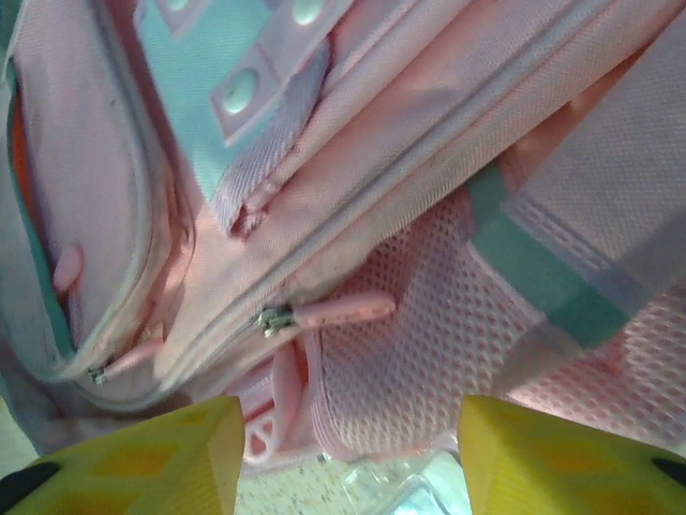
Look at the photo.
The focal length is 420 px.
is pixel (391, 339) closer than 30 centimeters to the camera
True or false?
true
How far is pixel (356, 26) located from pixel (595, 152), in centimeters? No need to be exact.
About 6 centimeters.
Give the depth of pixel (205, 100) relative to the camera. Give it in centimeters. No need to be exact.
It's 14 centimeters away.
